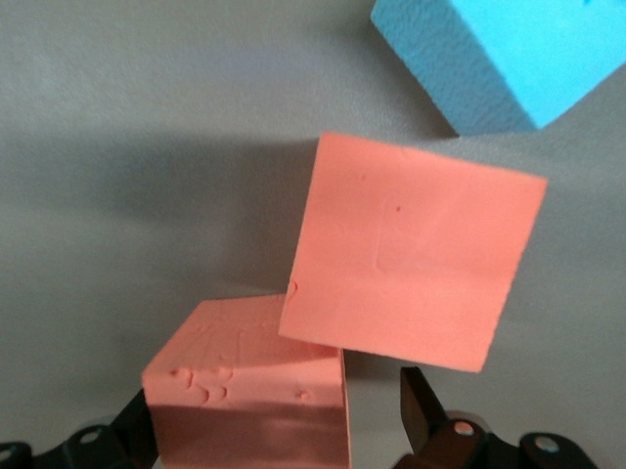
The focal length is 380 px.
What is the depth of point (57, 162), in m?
0.158
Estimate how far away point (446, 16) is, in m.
0.095
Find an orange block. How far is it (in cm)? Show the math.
Location: (414, 234)
Opposite edges: (301, 232), (513, 277)
Size in pixels = √((513 - 301)² + (277 - 232)²) = 217 px
Physical size ≈ 5.8 cm
Depth = focal length × physical size / size in pixels = 380 × 5.8 / 217 = 10.2 cm
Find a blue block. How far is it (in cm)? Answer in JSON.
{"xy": [503, 65], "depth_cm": 9.3}
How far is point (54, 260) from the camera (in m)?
0.167
